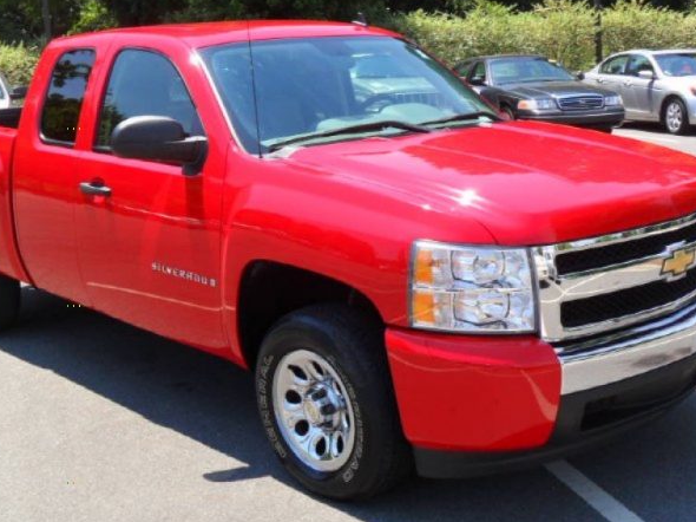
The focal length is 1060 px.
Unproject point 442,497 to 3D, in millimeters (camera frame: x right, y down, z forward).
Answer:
(384, 959, 4316)

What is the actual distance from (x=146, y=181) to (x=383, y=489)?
1832 millimetres

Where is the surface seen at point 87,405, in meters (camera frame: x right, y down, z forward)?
(-1.37, 0.76, 5.54)

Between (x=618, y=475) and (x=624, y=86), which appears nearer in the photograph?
(x=618, y=475)

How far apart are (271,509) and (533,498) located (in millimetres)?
1047

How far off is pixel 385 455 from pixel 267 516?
57 cm

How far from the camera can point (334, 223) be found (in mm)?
3974

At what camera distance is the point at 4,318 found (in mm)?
6846

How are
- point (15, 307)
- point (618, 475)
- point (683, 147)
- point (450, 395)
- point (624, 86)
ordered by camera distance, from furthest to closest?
point (624, 86) → point (683, 147) → point (15, 307) → point (618, 475) → point (450, 395)

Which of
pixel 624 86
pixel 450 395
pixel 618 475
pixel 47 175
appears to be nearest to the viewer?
pixel 450 395

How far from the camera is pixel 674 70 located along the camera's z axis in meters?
19.1

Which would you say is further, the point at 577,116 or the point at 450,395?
the point at 577,116

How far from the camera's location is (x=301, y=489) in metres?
4.42

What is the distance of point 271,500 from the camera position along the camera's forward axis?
14.2 ft

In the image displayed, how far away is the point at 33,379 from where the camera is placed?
19.7ft

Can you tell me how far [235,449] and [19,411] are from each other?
4.40 feet

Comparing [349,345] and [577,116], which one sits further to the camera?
[577,116]

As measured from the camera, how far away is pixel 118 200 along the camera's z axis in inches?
199

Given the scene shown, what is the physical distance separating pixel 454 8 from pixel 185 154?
4746 centimetres

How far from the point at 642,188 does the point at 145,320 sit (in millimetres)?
2454

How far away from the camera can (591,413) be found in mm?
3834

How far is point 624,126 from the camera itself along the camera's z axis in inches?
815

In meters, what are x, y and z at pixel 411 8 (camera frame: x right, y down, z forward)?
(3.20, -12.79, 53.63)
